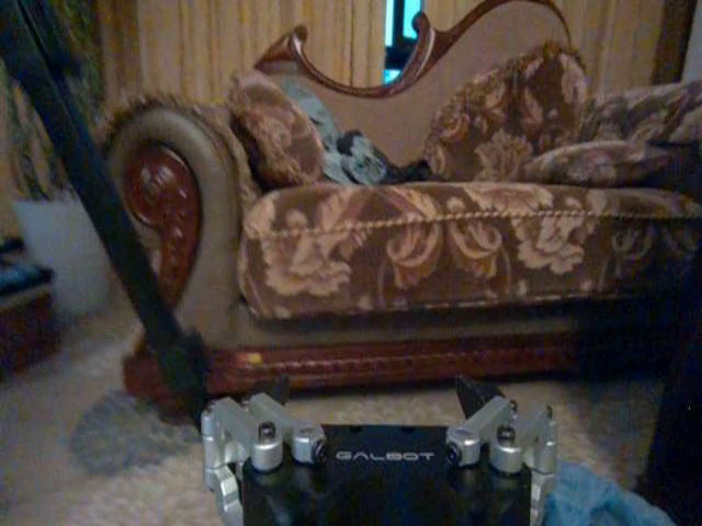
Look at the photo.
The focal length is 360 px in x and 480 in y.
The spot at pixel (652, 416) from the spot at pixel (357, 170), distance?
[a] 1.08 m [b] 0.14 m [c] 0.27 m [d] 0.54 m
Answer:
a
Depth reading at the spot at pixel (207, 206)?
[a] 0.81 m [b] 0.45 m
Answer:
a
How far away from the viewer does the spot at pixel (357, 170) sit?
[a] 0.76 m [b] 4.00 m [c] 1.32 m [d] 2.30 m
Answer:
c
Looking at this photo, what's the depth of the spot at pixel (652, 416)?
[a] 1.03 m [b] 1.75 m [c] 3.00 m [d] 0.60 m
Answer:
a
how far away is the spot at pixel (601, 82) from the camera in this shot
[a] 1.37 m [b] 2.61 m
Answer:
b
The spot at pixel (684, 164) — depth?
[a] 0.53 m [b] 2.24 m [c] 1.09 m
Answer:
c
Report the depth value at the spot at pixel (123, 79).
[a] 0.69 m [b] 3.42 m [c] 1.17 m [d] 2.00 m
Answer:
d
